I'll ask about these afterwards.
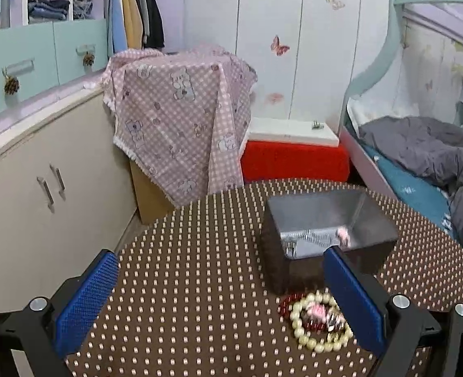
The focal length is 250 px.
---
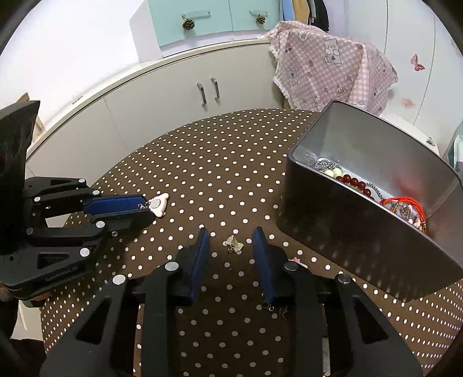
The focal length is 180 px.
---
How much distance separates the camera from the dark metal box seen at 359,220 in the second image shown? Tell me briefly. 6.6 cm or so.
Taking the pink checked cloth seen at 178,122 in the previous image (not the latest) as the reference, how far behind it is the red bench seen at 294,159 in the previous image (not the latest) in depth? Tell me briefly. by 48.8 cm
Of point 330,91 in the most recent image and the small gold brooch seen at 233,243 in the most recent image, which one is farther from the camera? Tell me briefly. point 330,91 in the most recent image
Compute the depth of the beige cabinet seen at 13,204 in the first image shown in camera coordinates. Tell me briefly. 45.7 cm or so.
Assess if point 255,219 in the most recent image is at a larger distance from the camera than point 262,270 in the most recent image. yes
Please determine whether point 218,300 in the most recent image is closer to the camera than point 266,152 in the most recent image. yes
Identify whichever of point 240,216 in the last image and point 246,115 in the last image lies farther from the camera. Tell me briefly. Point 246,115 in the last image is deeper.
